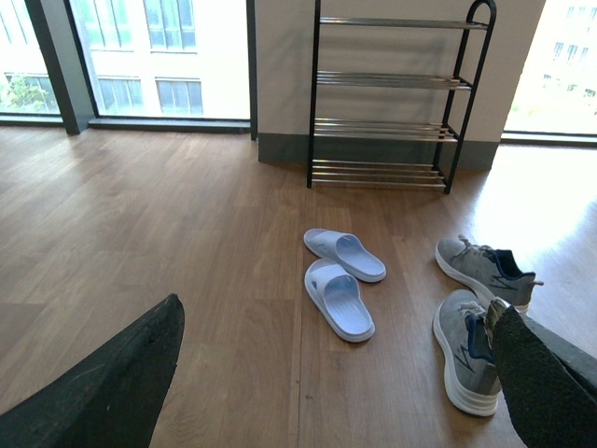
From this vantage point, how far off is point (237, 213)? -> Roughly 114.6 cm
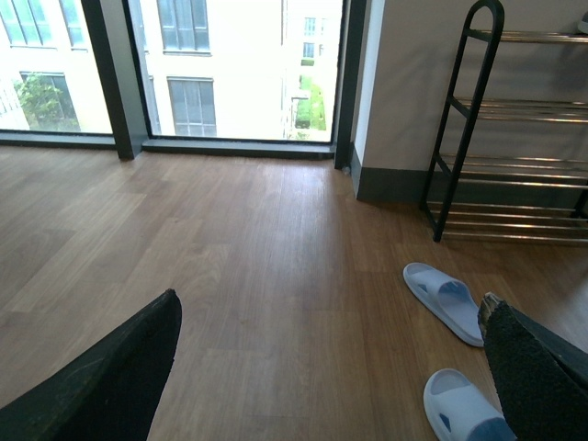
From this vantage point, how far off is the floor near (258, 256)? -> Roughly 94.1 cm
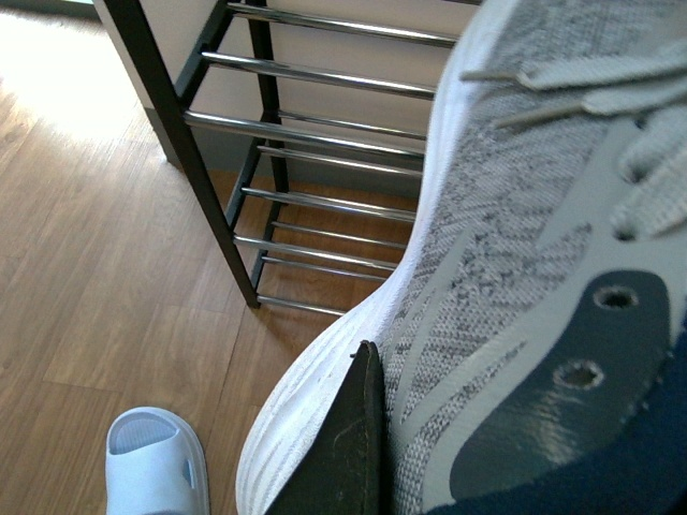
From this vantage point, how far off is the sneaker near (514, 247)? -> Roughly 8.3 cm
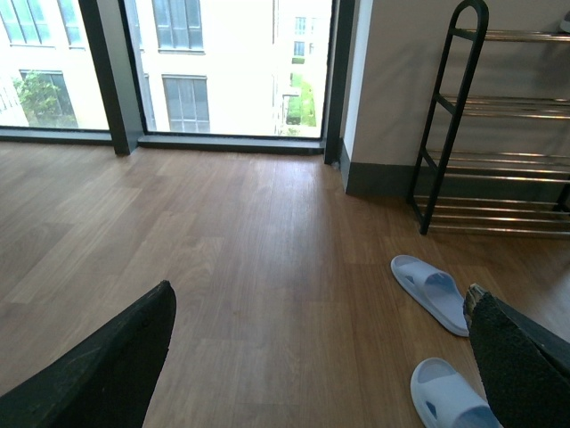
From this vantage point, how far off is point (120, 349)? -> Roughly 7.3 cm
